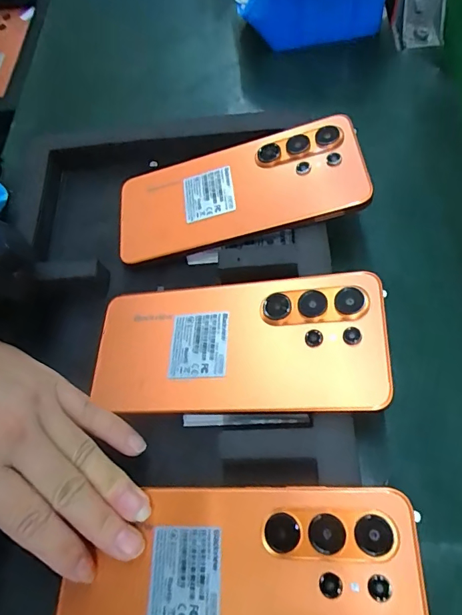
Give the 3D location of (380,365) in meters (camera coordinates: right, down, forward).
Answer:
(0.074, 0.029, 0.222)

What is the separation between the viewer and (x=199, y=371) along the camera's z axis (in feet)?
0.820

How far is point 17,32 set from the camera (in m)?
0.543

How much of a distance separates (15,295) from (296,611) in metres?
0.211

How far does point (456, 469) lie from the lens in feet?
0.790

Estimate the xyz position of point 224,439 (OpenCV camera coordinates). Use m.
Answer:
(-0.003, 0.070, 0.234)

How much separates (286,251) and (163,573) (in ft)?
0.616

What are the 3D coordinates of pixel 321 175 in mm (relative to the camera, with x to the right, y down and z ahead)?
(58, -85, 284)

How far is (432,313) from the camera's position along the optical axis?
288 millimetres

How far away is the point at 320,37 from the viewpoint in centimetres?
39.5

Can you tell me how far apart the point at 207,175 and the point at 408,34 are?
249 mm

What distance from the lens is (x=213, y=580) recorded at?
8.05 inches

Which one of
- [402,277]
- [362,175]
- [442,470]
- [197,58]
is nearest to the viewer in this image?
[442,470]

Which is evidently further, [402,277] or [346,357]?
[402,277]

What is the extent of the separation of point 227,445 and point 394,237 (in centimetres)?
18.4

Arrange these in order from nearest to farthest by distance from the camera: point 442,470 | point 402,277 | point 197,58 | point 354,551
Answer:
point 354,551, point 442,470, point 402,277, point 197,58

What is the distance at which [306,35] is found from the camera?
0.395 metres

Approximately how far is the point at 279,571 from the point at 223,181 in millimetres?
231

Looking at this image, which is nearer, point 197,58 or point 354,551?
point 354,551

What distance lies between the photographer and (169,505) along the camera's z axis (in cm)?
22.3

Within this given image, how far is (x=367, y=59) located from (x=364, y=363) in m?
0.302

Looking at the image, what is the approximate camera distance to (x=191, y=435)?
0.841ft

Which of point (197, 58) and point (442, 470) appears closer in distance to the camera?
point (442, 470)
